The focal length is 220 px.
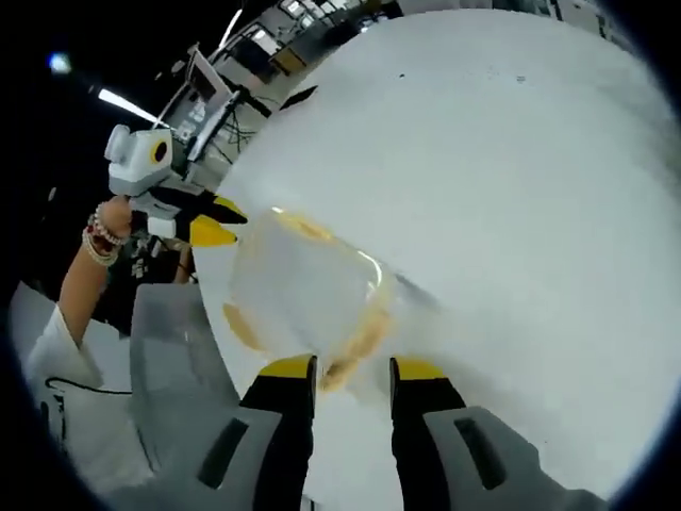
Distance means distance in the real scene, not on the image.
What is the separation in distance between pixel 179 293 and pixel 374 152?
1.682ft

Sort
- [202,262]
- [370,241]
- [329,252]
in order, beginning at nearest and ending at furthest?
1. [370,241]
2. [329,252]
3. [202,262]

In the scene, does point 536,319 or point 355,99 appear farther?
point 355,99

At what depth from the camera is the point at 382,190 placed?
24.0 cm

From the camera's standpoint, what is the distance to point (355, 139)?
0.30m

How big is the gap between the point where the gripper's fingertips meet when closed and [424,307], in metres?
0.07

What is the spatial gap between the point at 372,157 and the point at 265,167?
0.936 ft

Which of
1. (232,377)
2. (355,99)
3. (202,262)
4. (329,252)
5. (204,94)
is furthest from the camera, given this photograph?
(204,94)

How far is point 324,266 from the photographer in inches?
9.84

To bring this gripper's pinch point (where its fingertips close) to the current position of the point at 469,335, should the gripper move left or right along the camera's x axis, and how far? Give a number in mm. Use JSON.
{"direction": "right", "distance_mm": 81}

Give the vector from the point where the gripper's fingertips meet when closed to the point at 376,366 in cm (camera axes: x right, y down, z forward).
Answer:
(1.3, 3.9, 5.3)

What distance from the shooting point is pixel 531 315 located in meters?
0.12

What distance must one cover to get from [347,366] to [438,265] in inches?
4.84

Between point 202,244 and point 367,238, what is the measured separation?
0.17 m

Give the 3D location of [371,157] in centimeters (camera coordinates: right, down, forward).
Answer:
(3.0, -13.1, 26.6)

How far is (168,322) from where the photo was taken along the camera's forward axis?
1.168ft

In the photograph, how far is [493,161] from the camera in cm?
17.4

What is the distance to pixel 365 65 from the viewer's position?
0.40 m

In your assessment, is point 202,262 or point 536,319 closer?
point 536,319

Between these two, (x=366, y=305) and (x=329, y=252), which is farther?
(x=329, y=252)

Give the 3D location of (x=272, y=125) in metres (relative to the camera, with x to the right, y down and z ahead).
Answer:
(-0.220, -0.391, 0.547)

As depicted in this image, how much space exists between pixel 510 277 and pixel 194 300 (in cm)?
57.5

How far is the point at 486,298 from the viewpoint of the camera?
14.9cm

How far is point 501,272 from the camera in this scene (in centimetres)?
14.8

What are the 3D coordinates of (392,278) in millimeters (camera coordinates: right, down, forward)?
(39, 17, 200)

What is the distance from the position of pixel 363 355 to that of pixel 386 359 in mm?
23

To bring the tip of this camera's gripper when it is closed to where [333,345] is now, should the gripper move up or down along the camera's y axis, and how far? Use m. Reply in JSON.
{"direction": "down", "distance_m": 0.029}
